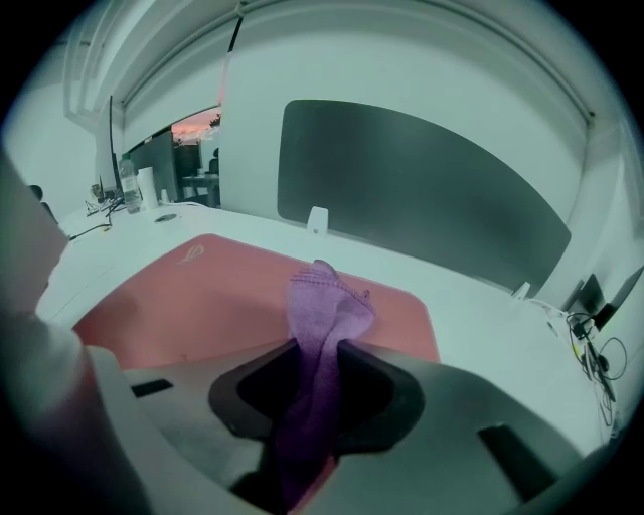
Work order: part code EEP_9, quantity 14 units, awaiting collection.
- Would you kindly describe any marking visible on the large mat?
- There is a small, pale logo near the mat's far left corner.
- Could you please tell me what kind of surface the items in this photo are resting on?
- They are resting on a white desk or tabletop against a pale wall.
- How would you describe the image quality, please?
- Slightly soft, with fisheye distortion and dark corners.
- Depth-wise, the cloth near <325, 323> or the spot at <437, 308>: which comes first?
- The cloth near <325, 323>
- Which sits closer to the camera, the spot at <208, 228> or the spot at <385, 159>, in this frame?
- The spot at <385, 159>
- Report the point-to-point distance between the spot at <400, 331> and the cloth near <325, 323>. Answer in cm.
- About 10.2cm
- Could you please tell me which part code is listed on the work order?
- The part code listed is EEP_9.
